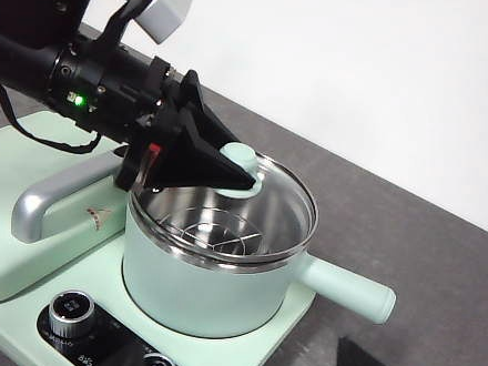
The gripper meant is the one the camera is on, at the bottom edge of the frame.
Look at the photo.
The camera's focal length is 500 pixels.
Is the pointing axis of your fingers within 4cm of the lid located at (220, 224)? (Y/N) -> N
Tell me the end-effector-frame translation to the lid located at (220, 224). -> 1.9cm to the left, 8.8cm down, 34.0cm forward
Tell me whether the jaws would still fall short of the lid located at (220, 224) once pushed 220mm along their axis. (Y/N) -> Y
